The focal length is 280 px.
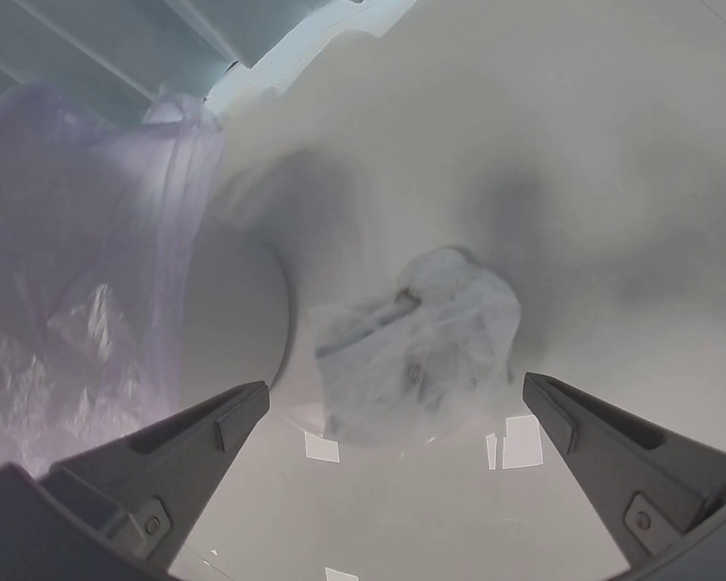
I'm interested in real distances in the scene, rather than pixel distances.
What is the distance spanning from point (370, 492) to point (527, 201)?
241 mm

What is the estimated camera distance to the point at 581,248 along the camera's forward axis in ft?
0.467

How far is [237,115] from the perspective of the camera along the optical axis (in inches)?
16.47

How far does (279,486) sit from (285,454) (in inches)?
1.44

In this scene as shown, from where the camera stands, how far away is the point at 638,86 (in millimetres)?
119

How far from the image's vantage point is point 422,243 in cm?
20.1

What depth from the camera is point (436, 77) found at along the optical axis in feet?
0.725

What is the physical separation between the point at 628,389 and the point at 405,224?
190mm

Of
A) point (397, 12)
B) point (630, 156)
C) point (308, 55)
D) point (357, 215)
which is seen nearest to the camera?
point (630, 156)

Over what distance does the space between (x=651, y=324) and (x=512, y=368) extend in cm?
9.2

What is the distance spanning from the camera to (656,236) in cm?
11.6

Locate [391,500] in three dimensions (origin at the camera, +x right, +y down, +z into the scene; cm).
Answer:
(1.6, 15.4, 18.1)

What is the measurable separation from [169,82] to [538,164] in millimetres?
619

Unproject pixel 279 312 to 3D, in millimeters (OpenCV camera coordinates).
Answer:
(-73, 20, 245)

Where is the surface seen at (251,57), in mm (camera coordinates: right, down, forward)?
(-198, -369, 352)

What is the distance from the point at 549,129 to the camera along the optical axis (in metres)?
0.160

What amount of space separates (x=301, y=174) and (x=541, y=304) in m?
0.262

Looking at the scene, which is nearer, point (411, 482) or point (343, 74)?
point (411, 482)

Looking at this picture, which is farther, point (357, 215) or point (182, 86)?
point (182, 86)

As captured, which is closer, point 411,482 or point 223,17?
point 411,482

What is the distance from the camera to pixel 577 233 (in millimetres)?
144

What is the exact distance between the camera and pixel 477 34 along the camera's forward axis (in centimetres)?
20.4

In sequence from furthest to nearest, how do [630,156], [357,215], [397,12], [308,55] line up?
[308,55] → [397,12] → [357,215] → [630,156]
